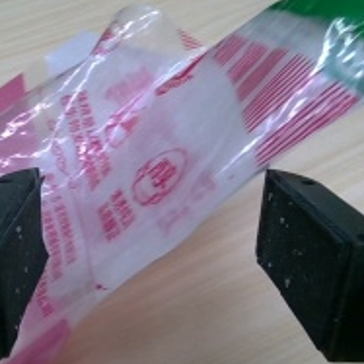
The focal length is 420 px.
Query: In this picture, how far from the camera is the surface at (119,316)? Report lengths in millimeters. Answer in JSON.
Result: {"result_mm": 173}
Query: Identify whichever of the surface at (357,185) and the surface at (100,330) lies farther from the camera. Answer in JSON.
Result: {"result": "surface at (357,185)"}
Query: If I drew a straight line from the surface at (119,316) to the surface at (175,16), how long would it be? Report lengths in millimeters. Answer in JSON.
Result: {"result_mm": 233}
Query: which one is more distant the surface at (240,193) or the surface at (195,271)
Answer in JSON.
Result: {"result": "surface at (240,193)"}
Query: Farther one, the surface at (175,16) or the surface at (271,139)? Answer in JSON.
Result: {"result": "surface at (175,16)"}
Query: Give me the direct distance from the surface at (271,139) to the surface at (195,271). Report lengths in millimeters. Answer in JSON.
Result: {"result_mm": 105}
